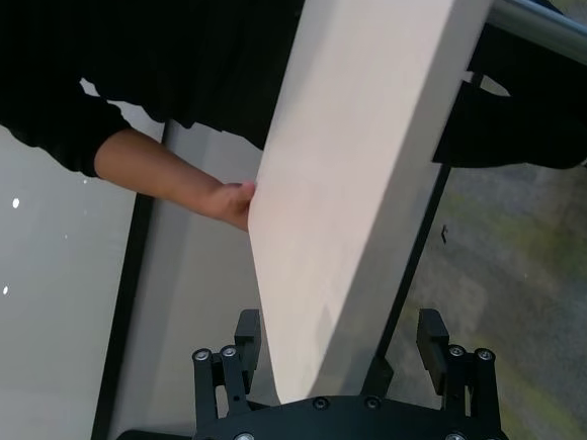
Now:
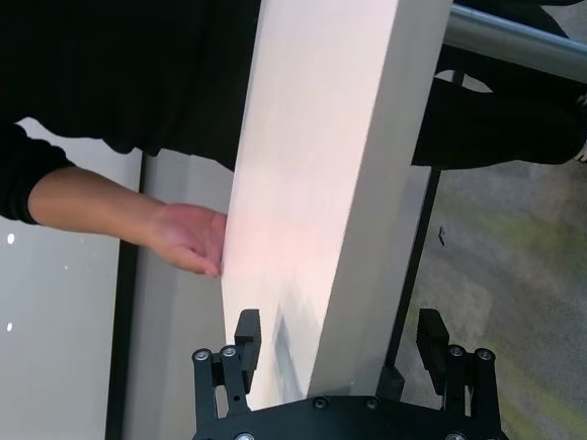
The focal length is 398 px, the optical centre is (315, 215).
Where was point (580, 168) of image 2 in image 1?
[585, 175]
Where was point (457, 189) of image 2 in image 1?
[464, 190]
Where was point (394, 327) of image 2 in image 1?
[388, 320]
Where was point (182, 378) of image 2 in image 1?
[178, 348]
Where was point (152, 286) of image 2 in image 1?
[159, 254]
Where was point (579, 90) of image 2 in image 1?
out of view
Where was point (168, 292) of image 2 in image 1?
[174, 262]
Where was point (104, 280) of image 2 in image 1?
[114, 243]
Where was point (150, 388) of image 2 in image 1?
[146, 354]
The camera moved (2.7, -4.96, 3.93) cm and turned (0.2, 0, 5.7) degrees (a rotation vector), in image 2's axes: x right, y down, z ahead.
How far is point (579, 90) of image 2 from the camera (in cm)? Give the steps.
Same point in image 1: out of view, so can't triangulate
Depth ≈ 86.1 cm
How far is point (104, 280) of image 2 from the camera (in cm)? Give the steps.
Same point in image 1: (114, 243)
Lens distortion: small
Without the rotation = (114, 243) rotated by (-0.2, 0, -5.7) degrees = (118, 264)
Shift in y = 264 - 280 = -16 px
Pixels from centre = 264 - 215 = 49 px
Depth = (focal length × move down - pixels from centre × move ahead) / shift = (398 × (-4.96) - 49 × 3.93) / (-16) = (-1974.08 - 192.57) / (-16) = -2166.65 / (-16) = 135.4 cm
